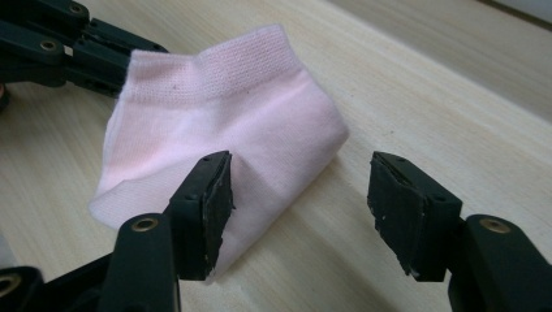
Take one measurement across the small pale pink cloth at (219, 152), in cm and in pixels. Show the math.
Actual size ≈ 8.5 cm
Endpoints: (128, 66), (282, 211)
Apparent size = √((282 − 128)² + (211 − 66)²) = 212 px
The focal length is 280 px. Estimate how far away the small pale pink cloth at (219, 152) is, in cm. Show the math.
Distance from the camera = focal length × actual size / apparent size = 280 × 8.5 / 212 = 11.2 cm
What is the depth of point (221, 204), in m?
0.08
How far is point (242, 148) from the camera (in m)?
0.12
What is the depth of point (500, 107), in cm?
12.3
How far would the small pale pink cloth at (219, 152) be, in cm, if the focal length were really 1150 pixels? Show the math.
Distance from the camera = focal length × actual size / apparent size = 1150 × 8.5 / 212 = 46.1 cm
